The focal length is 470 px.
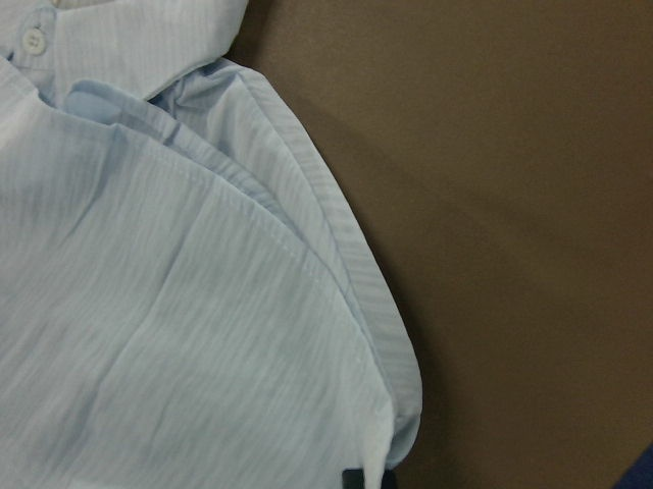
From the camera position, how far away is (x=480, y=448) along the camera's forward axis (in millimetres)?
176

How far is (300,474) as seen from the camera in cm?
17.9

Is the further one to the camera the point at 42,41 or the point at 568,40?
the point at 42,41

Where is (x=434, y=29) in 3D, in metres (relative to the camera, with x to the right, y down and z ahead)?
(0.042, -0.084, 0.185)

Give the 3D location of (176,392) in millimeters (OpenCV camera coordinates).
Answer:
(-62, 61, 193)

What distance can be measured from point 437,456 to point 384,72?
0.497 ft

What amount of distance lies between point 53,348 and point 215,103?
0.430 feet

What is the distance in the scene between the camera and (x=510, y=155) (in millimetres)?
176

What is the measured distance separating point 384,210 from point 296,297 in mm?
49

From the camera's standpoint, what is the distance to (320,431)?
0.178 meters

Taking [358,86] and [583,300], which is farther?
[358,86]

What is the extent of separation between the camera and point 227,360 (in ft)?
0.627

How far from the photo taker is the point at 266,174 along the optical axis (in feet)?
0.639

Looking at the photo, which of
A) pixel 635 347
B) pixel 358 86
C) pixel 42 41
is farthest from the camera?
pixel 42 41

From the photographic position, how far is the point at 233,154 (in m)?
0.200

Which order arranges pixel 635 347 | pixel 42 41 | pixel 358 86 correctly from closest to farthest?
pixel 635 347 < pixel 358 86 < pixel 42 41

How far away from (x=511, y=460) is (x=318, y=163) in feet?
0.442

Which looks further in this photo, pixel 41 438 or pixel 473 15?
pixel 41 438

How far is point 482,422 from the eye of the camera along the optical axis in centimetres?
17.6

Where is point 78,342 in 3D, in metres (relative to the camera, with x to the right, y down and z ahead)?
(-0.110, 0.044, 0.207)

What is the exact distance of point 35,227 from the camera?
21.6 cm

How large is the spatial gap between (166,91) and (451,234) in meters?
0.135
